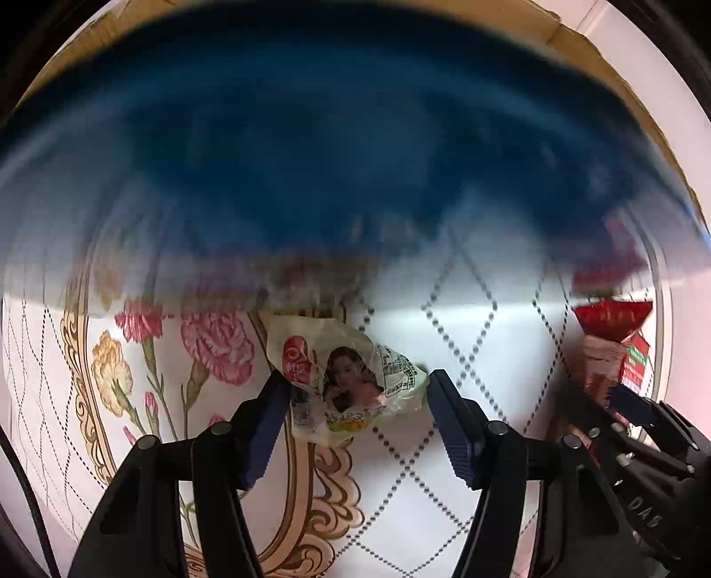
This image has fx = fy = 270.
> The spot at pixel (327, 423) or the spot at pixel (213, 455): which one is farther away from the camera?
the spot at pixel (327, 423)
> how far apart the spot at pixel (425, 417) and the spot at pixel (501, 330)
6.0 cm
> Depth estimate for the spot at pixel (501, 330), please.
13.0 cm
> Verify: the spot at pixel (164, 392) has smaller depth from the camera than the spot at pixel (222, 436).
no
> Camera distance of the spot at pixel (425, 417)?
11.9 cm
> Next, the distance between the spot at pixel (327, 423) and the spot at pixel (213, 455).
5.1 cm
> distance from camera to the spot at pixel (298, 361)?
10.1 cm
